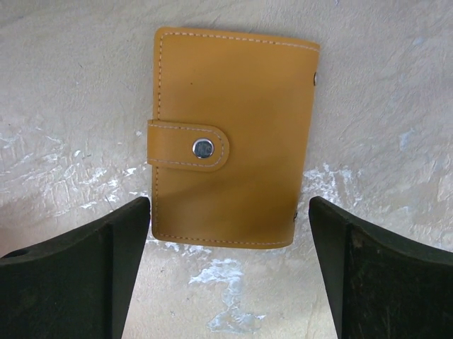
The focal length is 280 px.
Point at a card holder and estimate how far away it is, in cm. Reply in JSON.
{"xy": [228, 127], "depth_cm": 13.1}
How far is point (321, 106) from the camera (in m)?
0.151
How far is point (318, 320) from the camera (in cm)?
18.5
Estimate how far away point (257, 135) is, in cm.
13.3
